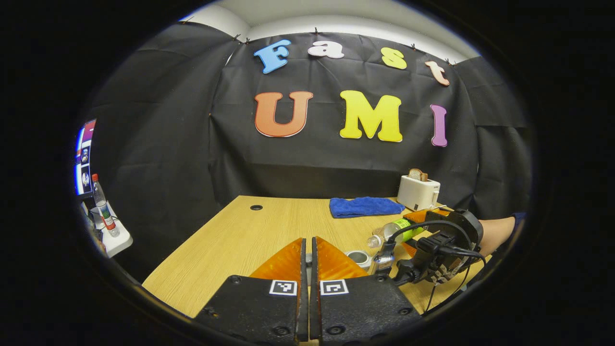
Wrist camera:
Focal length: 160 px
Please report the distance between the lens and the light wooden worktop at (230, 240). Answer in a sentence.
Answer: Its depth is about 35.3 centimetres.
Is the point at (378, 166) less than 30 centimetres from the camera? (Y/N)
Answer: N
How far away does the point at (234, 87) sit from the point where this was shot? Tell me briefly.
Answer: 66.1 centimetres, roughly.
